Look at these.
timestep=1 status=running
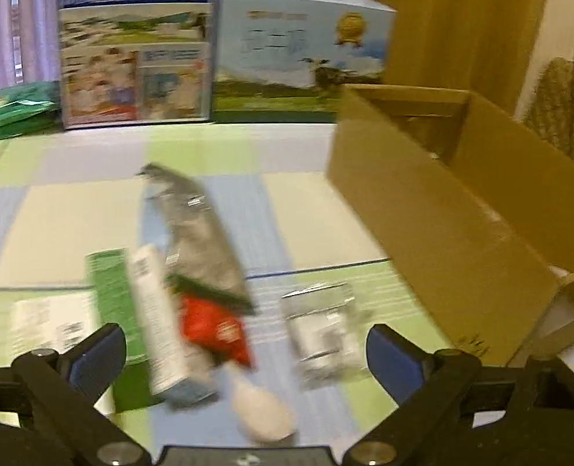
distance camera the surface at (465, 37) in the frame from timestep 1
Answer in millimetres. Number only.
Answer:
823
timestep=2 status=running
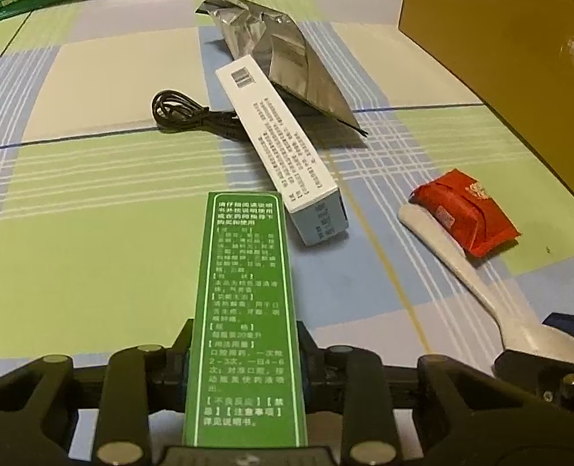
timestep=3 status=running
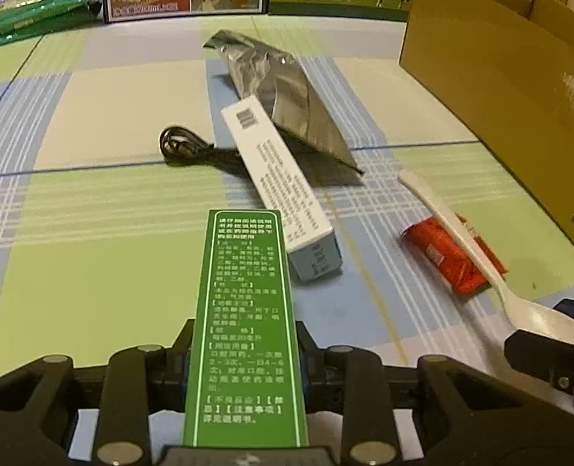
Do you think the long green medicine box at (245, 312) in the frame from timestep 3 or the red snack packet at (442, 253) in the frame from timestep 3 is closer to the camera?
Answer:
long green medicine box
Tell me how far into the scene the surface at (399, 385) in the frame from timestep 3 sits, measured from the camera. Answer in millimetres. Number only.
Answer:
98
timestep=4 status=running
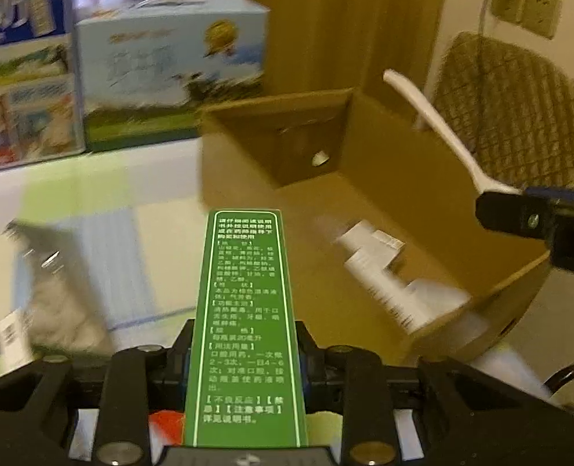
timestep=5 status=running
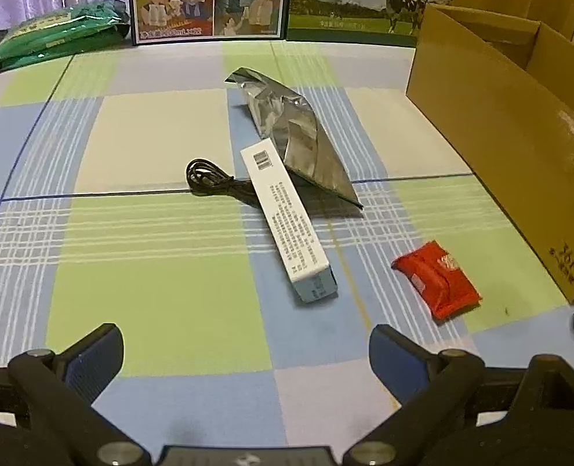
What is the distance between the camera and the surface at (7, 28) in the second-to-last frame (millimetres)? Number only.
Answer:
415
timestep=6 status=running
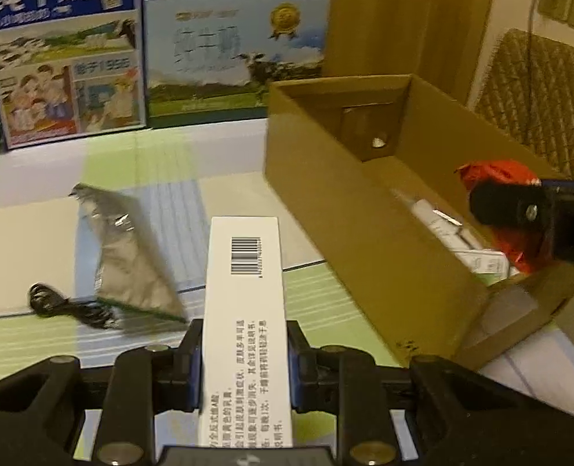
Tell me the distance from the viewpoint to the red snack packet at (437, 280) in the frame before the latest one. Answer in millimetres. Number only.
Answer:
302
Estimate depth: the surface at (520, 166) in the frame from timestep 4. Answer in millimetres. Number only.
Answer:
760
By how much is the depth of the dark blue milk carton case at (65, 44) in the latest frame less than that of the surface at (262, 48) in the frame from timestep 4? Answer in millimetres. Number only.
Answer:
122
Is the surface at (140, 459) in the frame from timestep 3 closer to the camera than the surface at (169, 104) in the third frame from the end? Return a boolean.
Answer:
true
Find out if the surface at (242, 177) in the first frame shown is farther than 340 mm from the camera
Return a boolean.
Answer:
true
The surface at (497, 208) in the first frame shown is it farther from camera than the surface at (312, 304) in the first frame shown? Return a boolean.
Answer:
true
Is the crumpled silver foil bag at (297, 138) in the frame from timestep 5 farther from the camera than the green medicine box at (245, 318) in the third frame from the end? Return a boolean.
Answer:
true
